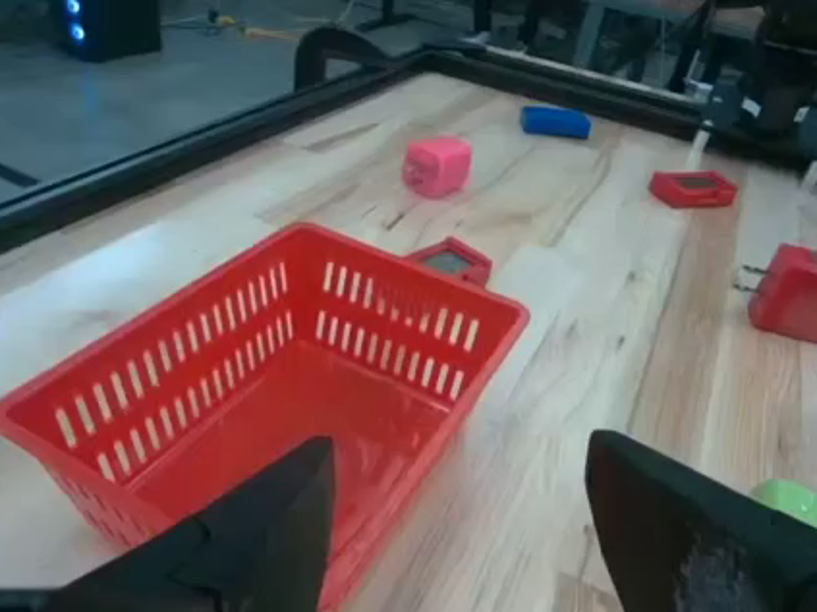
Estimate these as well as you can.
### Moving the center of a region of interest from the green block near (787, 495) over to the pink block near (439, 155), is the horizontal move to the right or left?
left

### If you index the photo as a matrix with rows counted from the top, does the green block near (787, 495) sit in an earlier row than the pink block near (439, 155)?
no

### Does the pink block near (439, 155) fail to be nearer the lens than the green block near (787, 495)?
yes

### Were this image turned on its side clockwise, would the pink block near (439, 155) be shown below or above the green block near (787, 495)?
above

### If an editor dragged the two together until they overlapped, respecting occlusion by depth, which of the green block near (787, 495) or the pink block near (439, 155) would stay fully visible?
the green block

